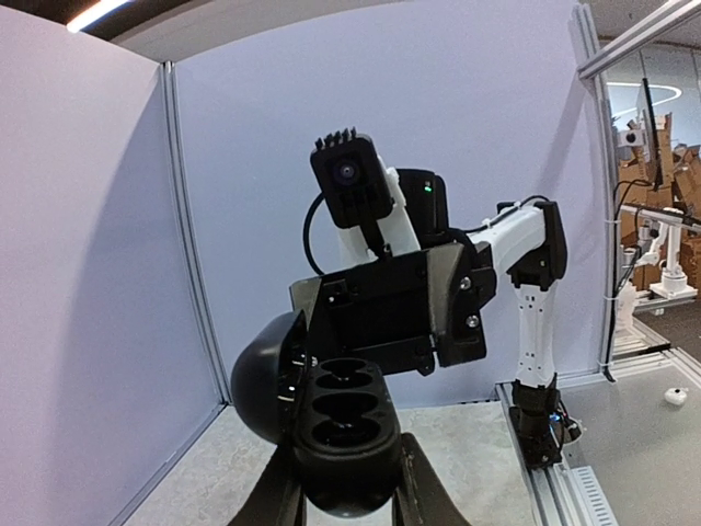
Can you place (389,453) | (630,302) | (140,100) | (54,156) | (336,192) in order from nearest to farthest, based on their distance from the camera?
(389,453) < (336,192) < (54,156) < (140,100) < (630,302)

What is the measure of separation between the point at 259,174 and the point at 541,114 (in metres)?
0.658

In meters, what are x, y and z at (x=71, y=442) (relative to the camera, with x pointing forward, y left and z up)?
(0.467, 0.475, -0.317)

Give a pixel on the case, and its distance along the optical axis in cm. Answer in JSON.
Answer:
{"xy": [345, 423], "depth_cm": 7.8}

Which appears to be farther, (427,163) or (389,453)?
(427,163)

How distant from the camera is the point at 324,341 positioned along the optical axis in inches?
7.91

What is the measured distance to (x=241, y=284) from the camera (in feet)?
2.996

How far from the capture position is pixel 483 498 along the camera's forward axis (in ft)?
1.649

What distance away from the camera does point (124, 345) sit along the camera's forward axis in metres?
0.650

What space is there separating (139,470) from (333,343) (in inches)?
27.42

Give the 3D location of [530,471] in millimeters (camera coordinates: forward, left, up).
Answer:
(534, -325, -379)

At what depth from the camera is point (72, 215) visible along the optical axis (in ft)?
1.812

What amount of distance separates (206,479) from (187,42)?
97.03 inches

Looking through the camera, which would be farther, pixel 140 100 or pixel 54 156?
pixel 140 100

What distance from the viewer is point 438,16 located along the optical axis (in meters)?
0.696

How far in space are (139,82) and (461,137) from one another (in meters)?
0.761

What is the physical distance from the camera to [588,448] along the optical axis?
54.0 centimetres

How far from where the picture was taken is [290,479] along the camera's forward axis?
70 mm
